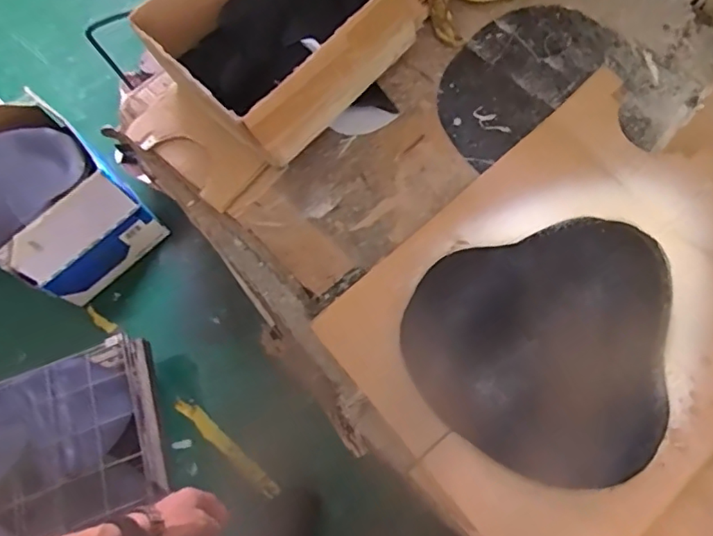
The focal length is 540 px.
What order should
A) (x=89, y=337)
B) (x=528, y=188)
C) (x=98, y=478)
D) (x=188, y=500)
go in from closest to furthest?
1. (x=188, y=500)
2. (x=528, y=188)
3. (x=98, y=478)
4. (x=89, y=337)

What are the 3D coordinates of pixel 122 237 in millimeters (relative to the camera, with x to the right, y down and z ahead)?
(-674, -92, 1751)

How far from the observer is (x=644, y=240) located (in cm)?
71.2

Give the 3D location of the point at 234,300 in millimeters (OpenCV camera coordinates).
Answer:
(-342, 94, 1690)

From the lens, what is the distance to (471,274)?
0.753 meters

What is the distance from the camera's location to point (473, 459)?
2.207 ft

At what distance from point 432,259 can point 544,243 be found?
6.39 inches

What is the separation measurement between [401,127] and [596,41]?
14.22 inches

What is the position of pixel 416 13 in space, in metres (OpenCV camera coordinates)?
(0.109, -0.435, 0.916)

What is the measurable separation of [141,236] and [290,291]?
43.41 inches

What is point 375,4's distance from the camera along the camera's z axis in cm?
76.7

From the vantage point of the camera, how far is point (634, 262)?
69.7 centimetres

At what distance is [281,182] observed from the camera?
0.881 metres

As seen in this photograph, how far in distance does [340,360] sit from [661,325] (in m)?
0.431

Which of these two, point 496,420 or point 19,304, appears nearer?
point 496,420

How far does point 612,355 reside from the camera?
652 millimetres

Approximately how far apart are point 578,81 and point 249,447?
4.045 feet

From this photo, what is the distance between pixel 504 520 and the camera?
63.9 centimetres

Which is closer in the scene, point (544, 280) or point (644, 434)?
point (644, 434)

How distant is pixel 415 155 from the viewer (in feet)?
2.770

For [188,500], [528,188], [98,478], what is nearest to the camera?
[188,500]

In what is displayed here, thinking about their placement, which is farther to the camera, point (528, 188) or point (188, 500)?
point (528, 188)

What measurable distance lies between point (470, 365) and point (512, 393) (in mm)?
66
